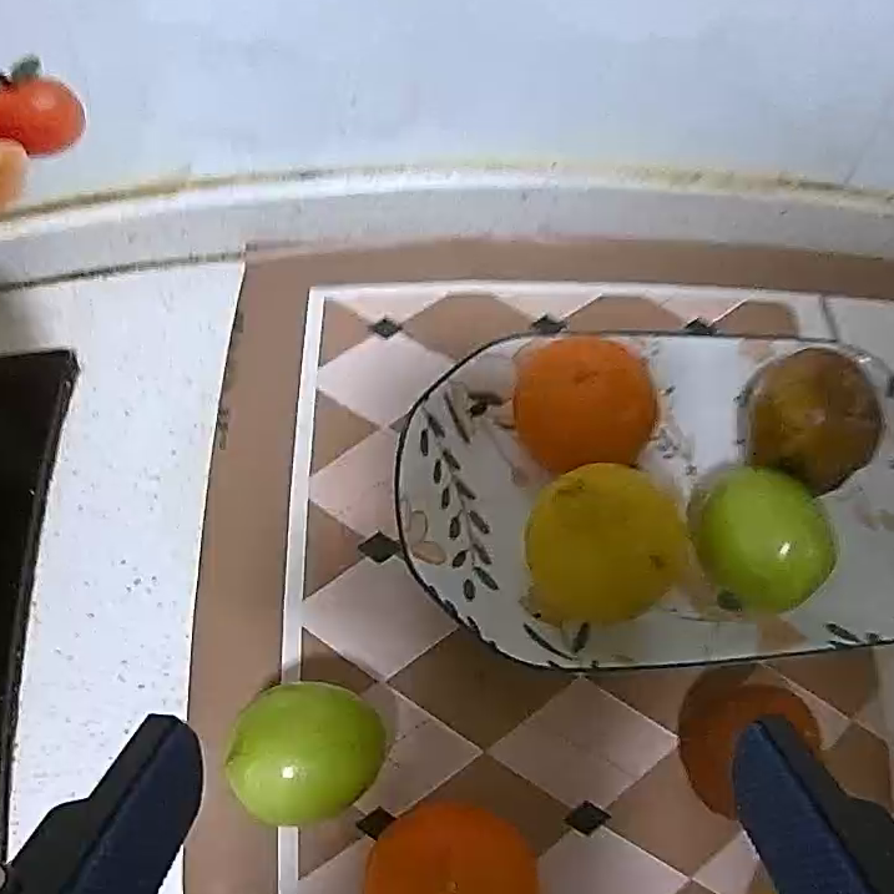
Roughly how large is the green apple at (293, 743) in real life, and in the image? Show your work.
Actual size ≈ 5.2 cm
Edge pixels: (251, 701), (355, 805)
Apparent size = √((355 − 251)² + (805 − 701)²) = 147 px
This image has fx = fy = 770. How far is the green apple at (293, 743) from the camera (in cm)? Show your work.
Depth = focal length × actual size ÷ apparent size = 770 × 5.2 ÷ 147 = 27.2 cm
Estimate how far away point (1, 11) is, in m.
0.24
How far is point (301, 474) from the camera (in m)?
0.34
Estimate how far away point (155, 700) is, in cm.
29.8
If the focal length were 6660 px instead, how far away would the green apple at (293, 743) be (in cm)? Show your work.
Depth = focal length × actual size ÷ apparent size = 6660 × 5.2 ÷ 147 = 235.6 cm
